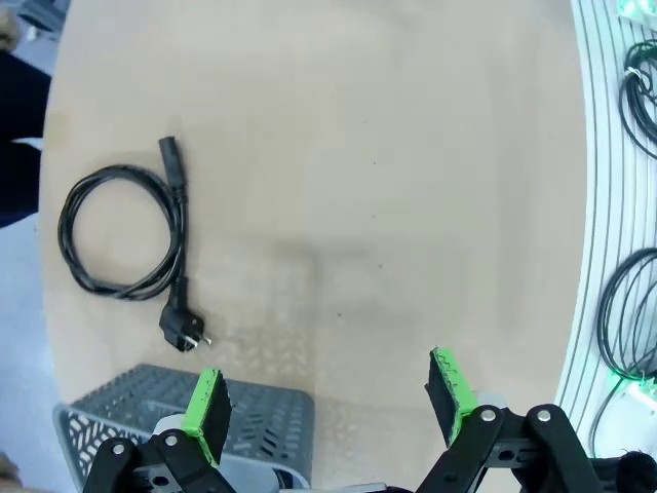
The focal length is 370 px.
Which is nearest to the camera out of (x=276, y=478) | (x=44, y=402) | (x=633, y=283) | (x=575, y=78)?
(x=575, y=78)

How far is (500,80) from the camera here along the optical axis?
0.959 ft

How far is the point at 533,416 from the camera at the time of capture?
8.9 cm

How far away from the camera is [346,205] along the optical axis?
1.041 feet

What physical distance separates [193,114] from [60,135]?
0.178 meters

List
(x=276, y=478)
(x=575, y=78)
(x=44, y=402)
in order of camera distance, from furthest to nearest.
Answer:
(x=44, y=402), (x=276, y=478), (x=575, y=78)

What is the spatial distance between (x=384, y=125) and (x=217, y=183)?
0.158 m

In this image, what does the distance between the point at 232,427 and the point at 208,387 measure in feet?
0.556

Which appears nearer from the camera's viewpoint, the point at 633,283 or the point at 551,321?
the point at 551,321

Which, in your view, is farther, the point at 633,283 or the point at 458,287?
the point at 633,283

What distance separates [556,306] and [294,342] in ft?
0.857

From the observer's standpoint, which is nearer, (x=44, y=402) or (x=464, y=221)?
(x=464, y=221)

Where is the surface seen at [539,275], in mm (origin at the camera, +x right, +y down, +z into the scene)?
(196, 9, 318)

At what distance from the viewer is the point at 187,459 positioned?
0.275 ft

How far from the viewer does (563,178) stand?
0.303 meters

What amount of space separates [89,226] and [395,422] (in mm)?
379

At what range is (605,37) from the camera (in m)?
0.399

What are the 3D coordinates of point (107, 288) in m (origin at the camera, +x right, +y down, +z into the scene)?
(-0.231, 0.023, 0.328)

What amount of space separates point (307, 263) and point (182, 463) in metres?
0.250

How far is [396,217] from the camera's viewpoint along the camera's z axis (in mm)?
317

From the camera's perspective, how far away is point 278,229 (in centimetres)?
32.3

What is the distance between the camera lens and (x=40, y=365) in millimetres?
1311

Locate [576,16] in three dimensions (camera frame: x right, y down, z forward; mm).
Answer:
(382, -394, 398)
